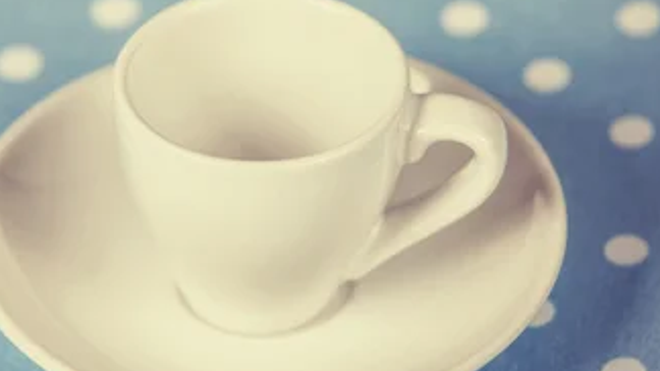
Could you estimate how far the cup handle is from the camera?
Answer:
Approximately 19.0 inches
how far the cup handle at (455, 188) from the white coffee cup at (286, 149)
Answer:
Approximately 1.8 inches
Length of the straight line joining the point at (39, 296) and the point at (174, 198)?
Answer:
Approximately 1.6 inches
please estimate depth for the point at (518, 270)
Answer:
Approximately 19.2 inches
